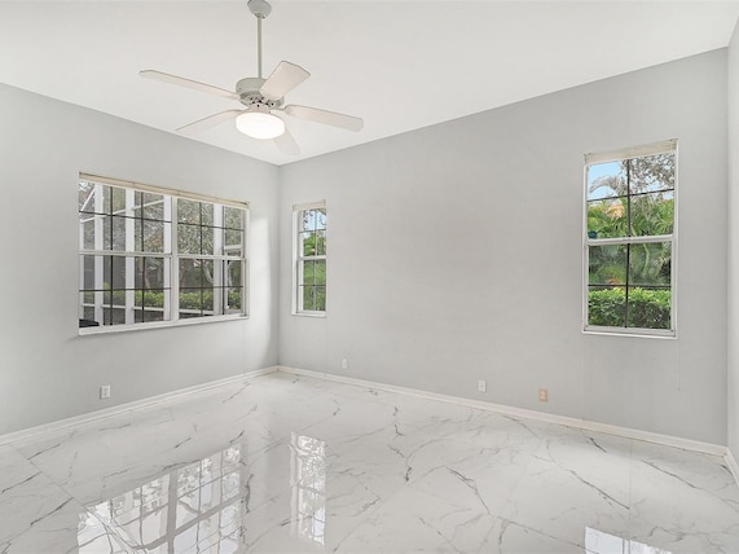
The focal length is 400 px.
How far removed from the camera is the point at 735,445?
8.41ft

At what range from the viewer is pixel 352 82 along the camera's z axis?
331 centimetres

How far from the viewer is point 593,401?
130 inches

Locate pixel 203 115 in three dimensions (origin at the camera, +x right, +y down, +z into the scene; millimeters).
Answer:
(-1625, -1587, 4013)

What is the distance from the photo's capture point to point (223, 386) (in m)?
4.92

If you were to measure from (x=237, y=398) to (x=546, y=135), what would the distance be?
161 inches

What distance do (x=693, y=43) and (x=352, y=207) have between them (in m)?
3.42

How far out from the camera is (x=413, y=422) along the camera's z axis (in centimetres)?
361

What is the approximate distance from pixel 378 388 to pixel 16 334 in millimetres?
3380

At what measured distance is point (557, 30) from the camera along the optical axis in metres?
2.61

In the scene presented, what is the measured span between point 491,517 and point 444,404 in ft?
6.44

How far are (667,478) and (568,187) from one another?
228 cm

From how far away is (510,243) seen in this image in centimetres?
374

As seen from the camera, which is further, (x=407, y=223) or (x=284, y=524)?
(x=407, y=223)

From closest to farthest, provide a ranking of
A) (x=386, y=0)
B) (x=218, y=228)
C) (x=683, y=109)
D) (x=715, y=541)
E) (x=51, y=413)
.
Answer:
(x=715, y=541) → (x=386, y=0) → (x=683, y=109) → (x=51, y=413) → (x=218, y=228)

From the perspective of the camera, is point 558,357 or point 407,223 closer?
point 558,357

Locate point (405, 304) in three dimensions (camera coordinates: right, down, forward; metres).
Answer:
(0.41, 0.31, 4.48)

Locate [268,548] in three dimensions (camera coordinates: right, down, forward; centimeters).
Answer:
(-48, 131, 195)

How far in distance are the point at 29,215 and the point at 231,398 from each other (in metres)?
2.48

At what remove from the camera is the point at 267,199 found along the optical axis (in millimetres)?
5578

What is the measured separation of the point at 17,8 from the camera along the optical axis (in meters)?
2.49

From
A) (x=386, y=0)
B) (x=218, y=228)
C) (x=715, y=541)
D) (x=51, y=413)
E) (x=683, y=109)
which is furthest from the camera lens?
(x=218, y=228)

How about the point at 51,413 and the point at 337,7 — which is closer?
the point at 337,7
